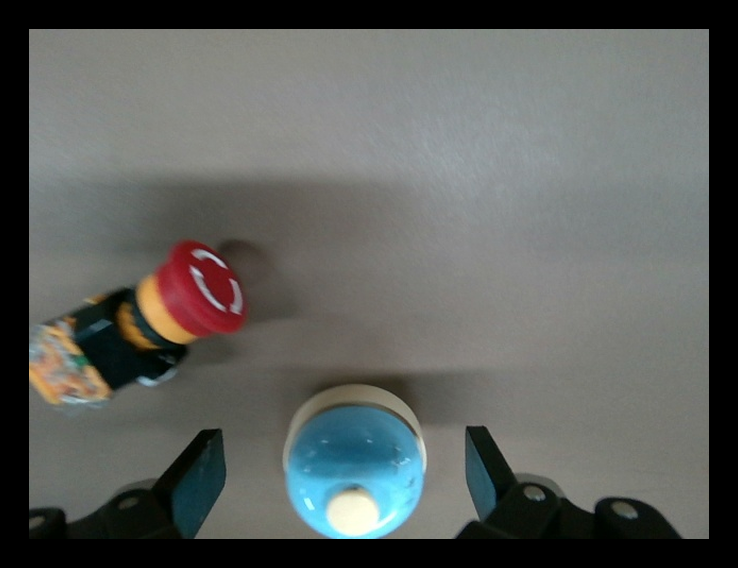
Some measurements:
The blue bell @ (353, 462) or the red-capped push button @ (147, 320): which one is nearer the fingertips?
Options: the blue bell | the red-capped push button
the blue bell
